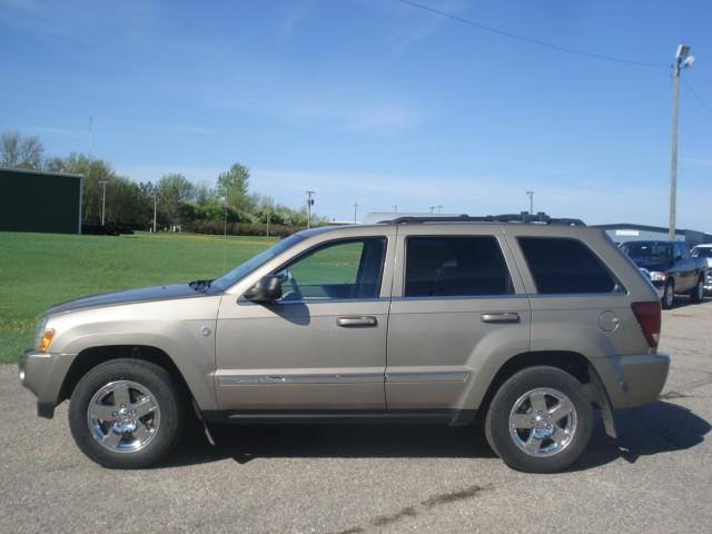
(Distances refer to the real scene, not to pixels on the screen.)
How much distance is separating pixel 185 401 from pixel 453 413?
2.01m

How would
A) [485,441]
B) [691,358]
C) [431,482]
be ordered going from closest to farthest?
[431,482] < [485,441] < [691,358]

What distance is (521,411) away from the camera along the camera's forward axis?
5117mm

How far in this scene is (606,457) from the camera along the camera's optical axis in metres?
5.48

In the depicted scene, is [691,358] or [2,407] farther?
[691,358]

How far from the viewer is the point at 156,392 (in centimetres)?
493

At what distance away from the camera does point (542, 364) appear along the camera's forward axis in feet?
17.2

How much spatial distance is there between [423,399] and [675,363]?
6348 millimetres

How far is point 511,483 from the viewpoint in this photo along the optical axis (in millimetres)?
4887

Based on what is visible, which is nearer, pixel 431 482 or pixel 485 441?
pixel 431 482

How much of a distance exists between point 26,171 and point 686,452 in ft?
238

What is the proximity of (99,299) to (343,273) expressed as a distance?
1.93 m

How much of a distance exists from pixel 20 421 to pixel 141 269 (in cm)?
2193

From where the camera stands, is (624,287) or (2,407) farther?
(2,407)

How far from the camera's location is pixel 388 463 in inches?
206

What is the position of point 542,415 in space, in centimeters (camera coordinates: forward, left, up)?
(511, -140, -112)

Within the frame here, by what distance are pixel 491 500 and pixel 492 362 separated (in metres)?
0.98

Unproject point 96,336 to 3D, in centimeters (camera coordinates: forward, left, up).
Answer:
(490, 187, -50)

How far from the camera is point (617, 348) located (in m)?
5.14

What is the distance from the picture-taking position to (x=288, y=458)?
530 cm

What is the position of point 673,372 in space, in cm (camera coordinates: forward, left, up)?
(909, -425, -141)

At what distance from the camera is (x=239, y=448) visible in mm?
5539

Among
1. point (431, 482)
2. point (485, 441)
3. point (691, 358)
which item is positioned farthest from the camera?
point (691, 358)
